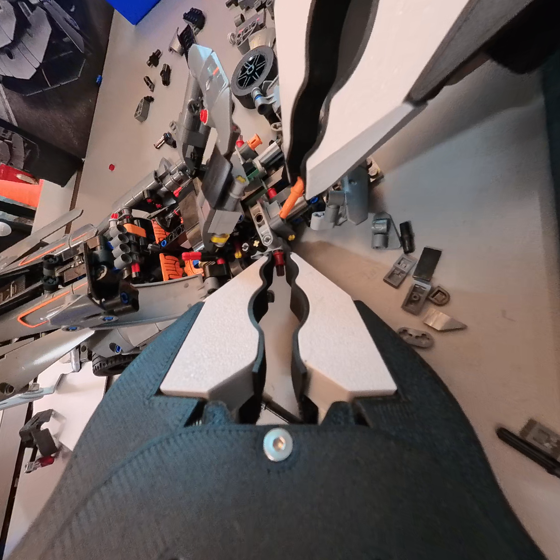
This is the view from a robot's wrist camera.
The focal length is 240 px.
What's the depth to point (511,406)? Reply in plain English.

Estimated at 3.8 inches.

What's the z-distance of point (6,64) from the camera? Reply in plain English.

Around 11.8 inches.

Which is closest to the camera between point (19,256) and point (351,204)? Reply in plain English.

Point (351,204), it seems.

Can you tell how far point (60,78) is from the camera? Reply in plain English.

I'd estimate 13.6 inches.

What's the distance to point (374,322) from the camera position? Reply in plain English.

The depth is 3.3 inches.

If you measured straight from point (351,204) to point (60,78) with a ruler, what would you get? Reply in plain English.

19.3 inches

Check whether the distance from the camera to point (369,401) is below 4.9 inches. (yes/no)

yes

